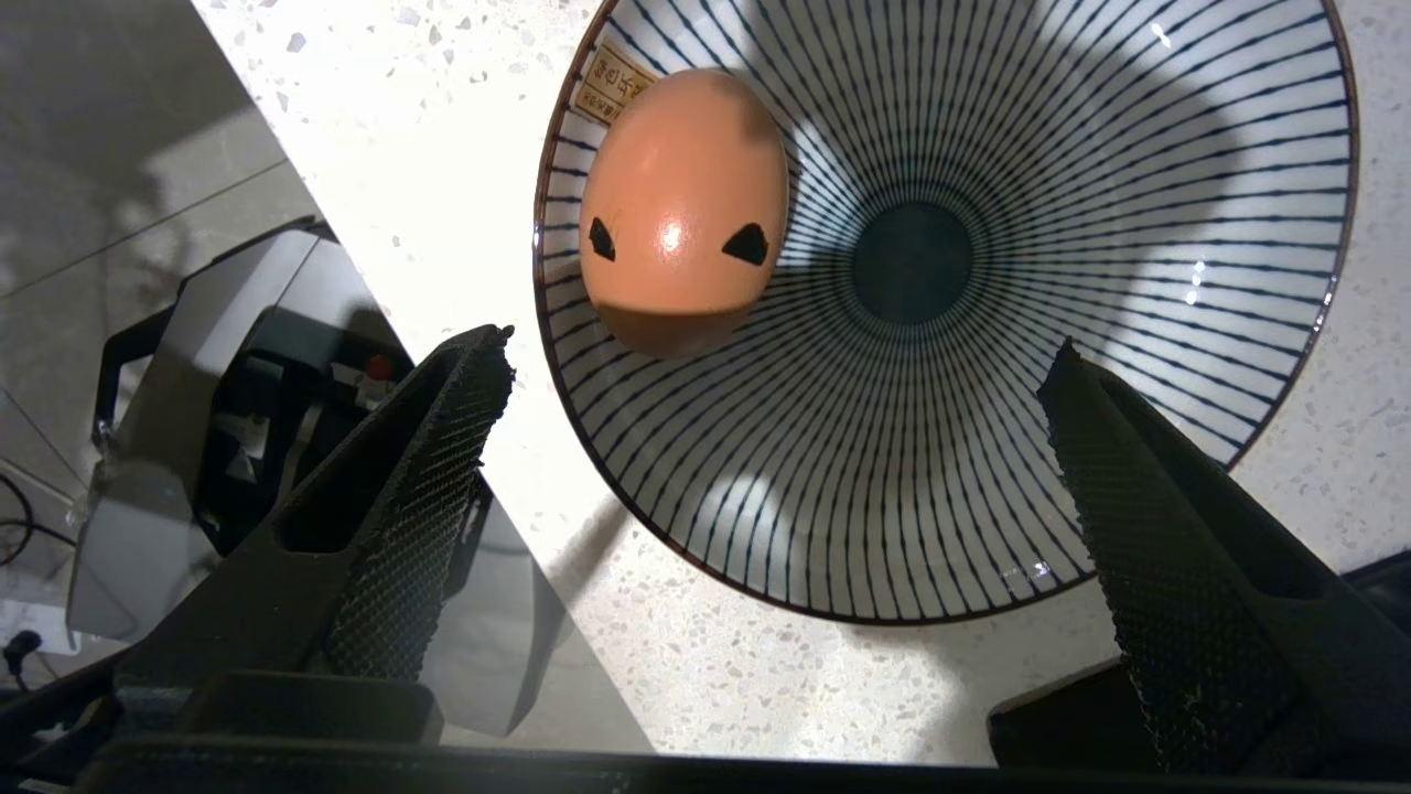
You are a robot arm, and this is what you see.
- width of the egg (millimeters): 41
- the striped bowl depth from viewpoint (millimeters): 170
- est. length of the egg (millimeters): 57
